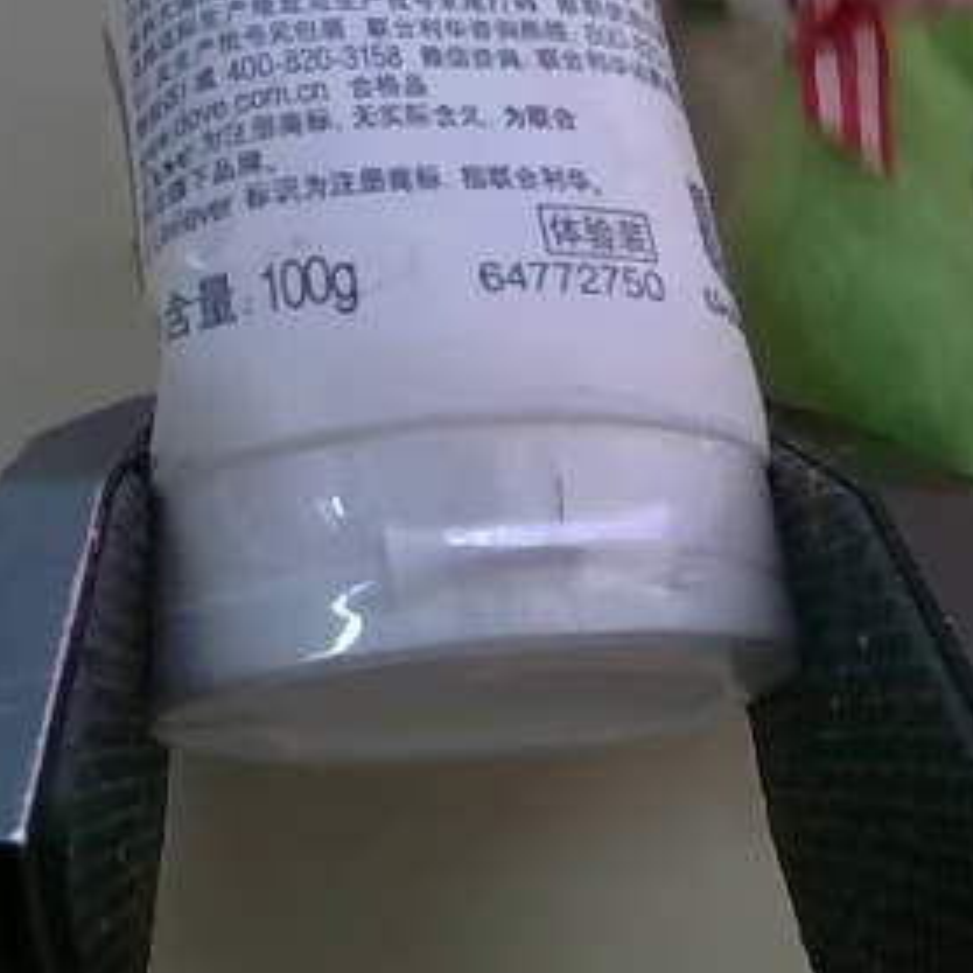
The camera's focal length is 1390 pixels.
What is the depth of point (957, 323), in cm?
10.6
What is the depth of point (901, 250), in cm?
10.9
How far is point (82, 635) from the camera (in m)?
0.069
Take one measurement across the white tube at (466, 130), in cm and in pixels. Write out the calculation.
Actual size ≈ 3.8 cm
Edge pixels: (131, 163), (685, 109)
Size in the image = sqrt((685 - 131)^2 + (163 - 109)^2) = 557 px
